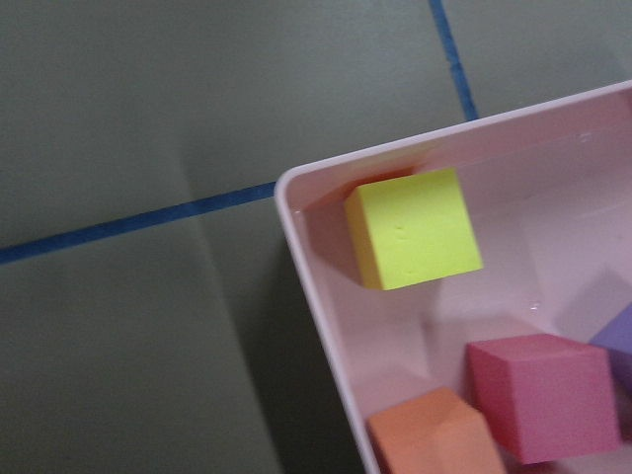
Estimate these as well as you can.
the surface at column 449, row 97 to the surface at column 579, row 194 straight line (centimetres)	12
the surface at column 449, row 97 distance from lens (centimetres)	34
the surface at column 22, row 274 ↔ the surface at column 455, row 191 distance (centimetres)	29
distance from camera to the surface at column 327, row 401 (centimetres)	32
the surface at column 482, row 361 ↔ the surface at column 327, row 401 distance (centimetres)	11
depth to the surface at column 556, row 365 (centimetres)	27
the surface at column 455, row 191 depth value (centimetres)	28
